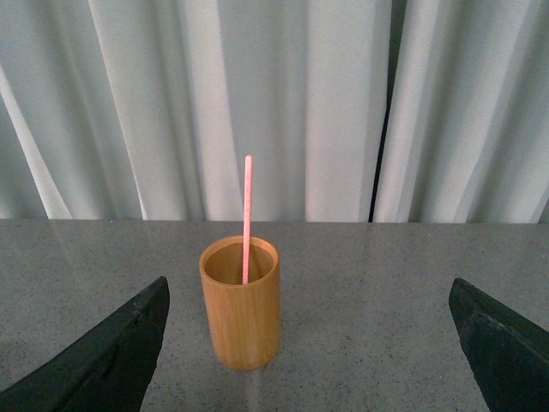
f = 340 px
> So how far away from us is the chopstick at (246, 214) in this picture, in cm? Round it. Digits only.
37
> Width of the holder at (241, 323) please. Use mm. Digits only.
75
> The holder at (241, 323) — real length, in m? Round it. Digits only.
0.15
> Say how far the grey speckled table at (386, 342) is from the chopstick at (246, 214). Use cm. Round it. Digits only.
23
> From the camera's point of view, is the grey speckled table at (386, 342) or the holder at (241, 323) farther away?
grey speckled table
